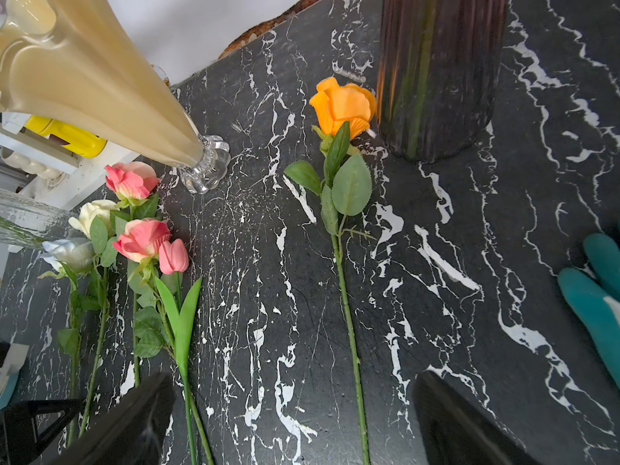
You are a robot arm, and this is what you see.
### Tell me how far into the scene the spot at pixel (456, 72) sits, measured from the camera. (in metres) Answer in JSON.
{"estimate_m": 0.189}

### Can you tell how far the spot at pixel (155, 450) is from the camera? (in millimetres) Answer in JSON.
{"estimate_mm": 78}

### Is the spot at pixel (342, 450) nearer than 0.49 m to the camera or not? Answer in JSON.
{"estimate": true}

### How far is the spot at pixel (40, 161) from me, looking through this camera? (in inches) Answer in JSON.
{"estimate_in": 19.1}

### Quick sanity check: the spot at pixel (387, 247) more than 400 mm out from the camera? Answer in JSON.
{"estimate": false}

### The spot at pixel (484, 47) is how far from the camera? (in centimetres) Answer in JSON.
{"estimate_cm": 17.9}

